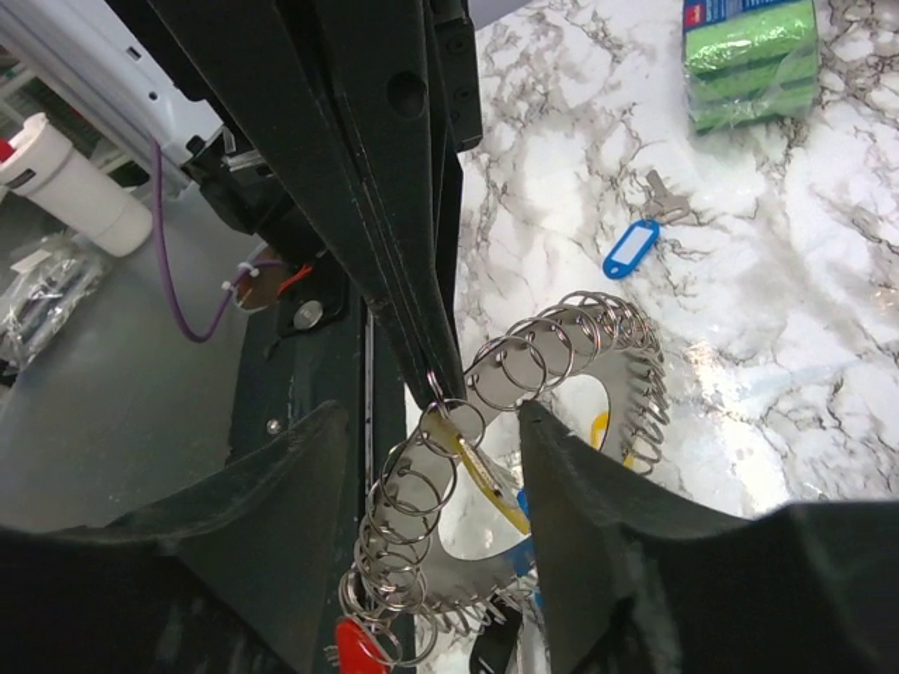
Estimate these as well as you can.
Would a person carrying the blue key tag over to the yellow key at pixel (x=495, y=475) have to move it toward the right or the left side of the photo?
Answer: Left.
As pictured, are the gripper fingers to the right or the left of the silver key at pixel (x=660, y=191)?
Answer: Left.
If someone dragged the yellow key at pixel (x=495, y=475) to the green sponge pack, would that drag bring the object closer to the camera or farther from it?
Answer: Farther.
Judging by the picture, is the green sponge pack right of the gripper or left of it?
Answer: Right.
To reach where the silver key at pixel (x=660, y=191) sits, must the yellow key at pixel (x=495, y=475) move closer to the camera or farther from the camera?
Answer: Farther.
